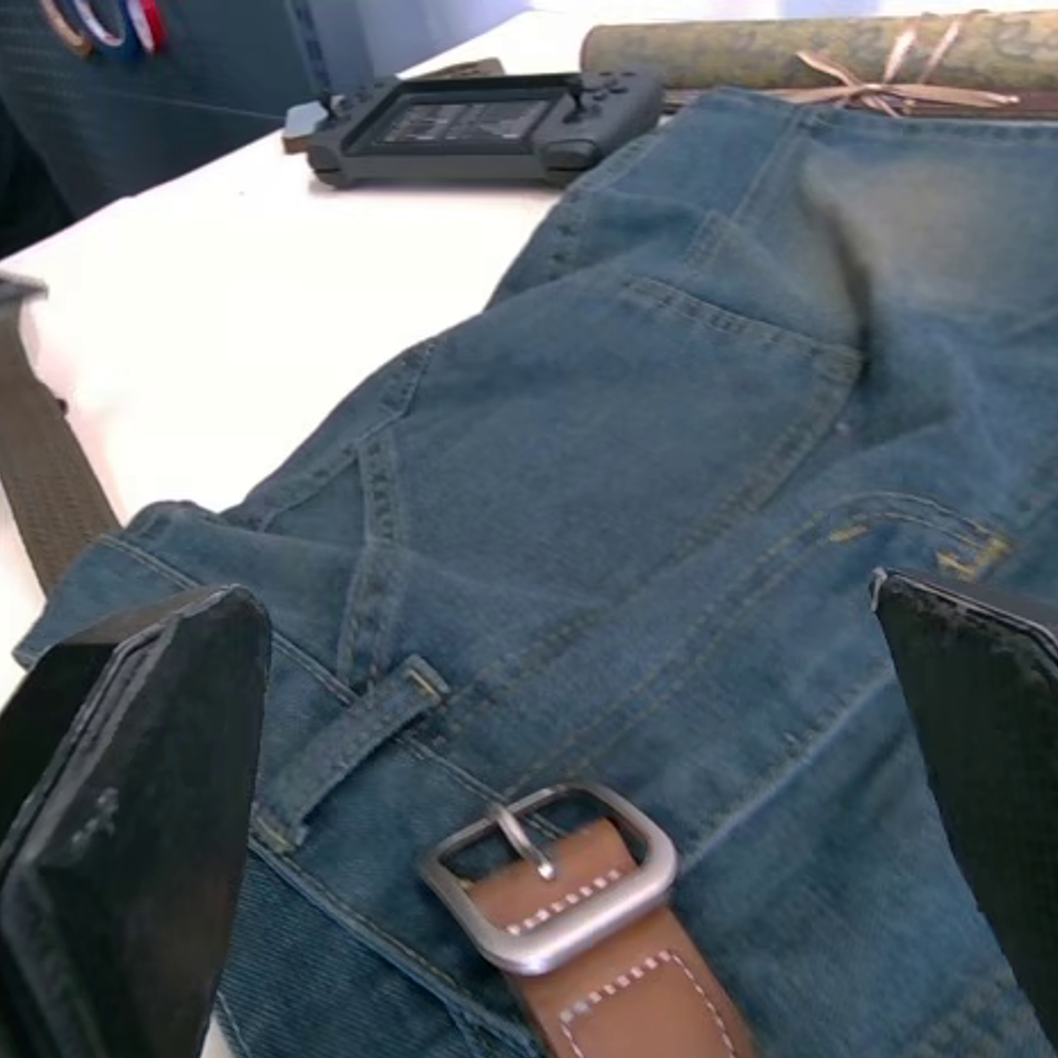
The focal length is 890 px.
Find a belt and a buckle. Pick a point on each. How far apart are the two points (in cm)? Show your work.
Belt: at (628, 1008), depth ~ 14.4 cm
Buckle: at (536, 951), depth ~ 14.6 cm
Offset in the image plane ~ 1.7 cm
Depth offset = 14.6 - 14.4 = 0.2 cm
Total distance = sqrt(offset in the image plane**2 + depth offset**2) = sqrt(1.7**2 + 0.2**2) = 1.7 cm
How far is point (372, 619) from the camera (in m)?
0.239
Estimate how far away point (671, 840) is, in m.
0.174
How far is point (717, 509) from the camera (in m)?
0.249
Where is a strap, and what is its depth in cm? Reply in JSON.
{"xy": [55, 500], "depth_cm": 31.3}
